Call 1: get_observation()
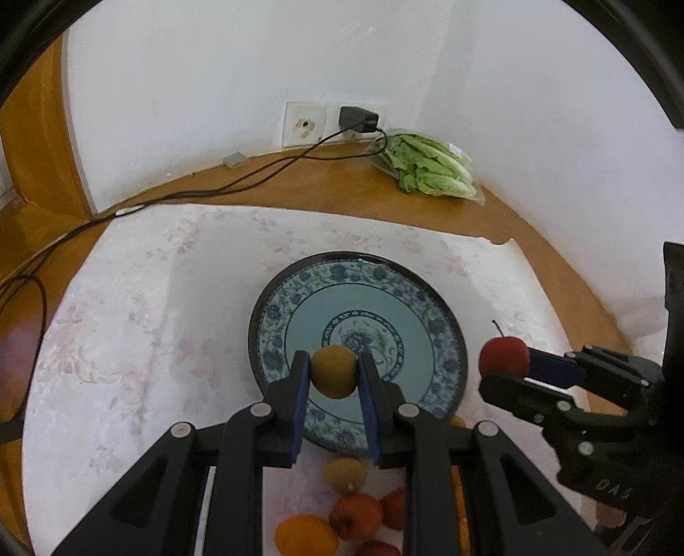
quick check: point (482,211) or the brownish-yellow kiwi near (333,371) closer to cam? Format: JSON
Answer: {"answer": "brownish-yellow kiwi near (333,371)"}
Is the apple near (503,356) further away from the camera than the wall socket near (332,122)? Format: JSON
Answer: {"answer": false}
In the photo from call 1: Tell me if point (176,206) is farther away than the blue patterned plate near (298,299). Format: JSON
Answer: {"answer": true}
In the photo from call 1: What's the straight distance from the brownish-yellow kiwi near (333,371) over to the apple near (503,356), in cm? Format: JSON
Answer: {"answer_cm": 8.9}
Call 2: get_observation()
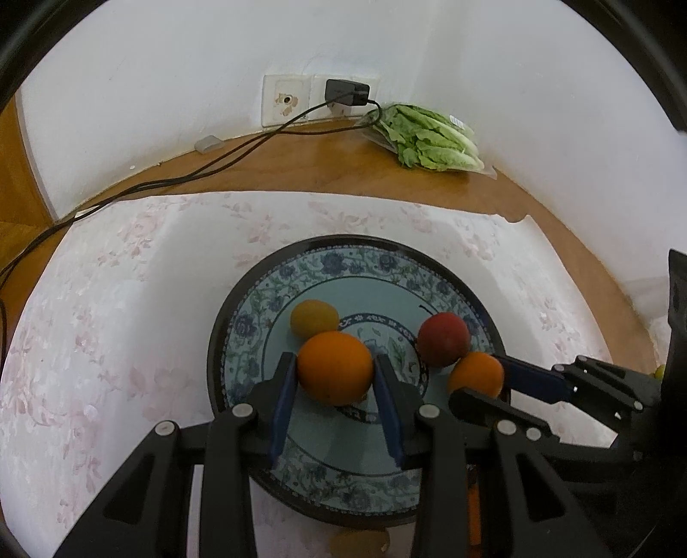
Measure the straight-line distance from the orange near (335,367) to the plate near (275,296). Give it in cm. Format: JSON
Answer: {"answer_cm": 6.7}
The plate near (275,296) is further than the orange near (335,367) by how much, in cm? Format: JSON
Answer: {"answer_cm": 4.9}
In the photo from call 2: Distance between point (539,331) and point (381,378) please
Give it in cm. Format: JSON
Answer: {"answer_cm": 19.1}
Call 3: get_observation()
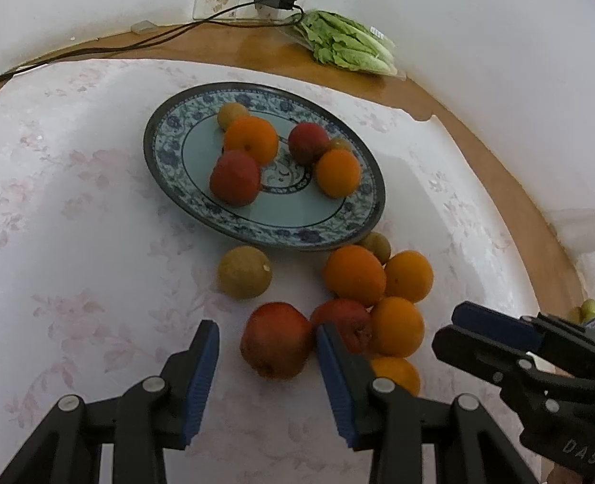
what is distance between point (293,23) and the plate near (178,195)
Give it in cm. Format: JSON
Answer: {"answer_cm": 39.9}
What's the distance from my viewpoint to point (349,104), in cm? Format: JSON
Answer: {"answer_cm": 33.2}
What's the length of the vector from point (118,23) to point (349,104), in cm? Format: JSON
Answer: {"answer_cm": 35.3}
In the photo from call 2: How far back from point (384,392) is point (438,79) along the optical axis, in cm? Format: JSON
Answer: {"answer_cm": 34.5}
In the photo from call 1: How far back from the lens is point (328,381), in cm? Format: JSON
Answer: {"answer_cm": 10.9}
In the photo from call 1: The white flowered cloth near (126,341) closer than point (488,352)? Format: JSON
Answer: {"answer": false}
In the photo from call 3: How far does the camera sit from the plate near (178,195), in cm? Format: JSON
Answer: {"answer_cm": 14.8}
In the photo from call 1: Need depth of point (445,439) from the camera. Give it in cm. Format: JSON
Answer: {"answer_cm": 6.2}
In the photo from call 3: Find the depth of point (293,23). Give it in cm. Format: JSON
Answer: {"answer_cm": 37.5}
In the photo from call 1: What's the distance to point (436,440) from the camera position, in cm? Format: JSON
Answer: {"answer_cm": 6.2}
